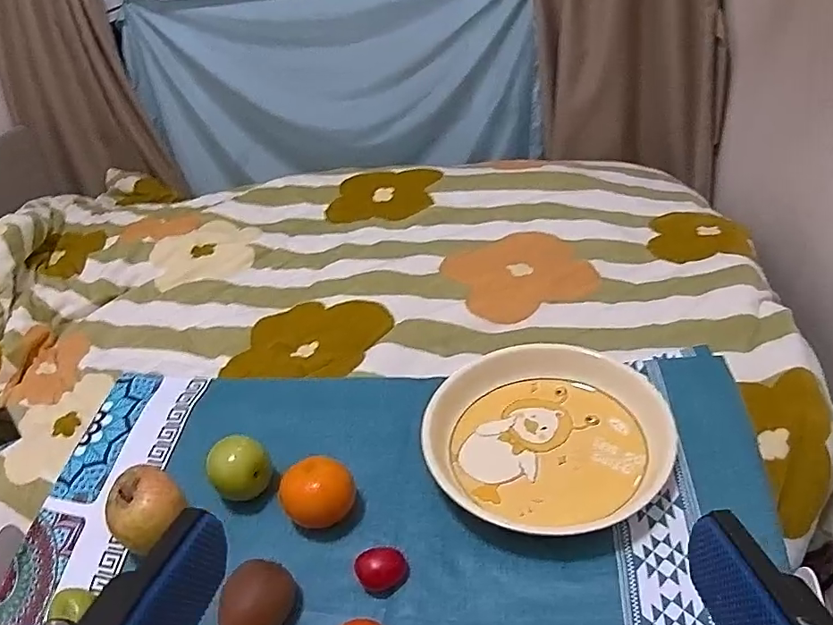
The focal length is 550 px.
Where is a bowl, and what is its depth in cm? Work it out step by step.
Location: (540, 437)
Edge pixels: (421, 439), (677, 439)
Span in pixels = 677 − 421 = 256 px
Actual span ≈ 20.7 cm
Depth = focal length × actual span / span in pixels = 550 × 20.7 / 256 = 44.5 cm
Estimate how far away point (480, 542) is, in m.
0.386
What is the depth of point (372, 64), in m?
1.470
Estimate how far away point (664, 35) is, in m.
1.266
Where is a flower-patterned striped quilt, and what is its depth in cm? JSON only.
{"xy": [391, 272], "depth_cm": 102.5}
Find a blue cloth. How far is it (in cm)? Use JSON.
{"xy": [391, 66], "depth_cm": 147.5}
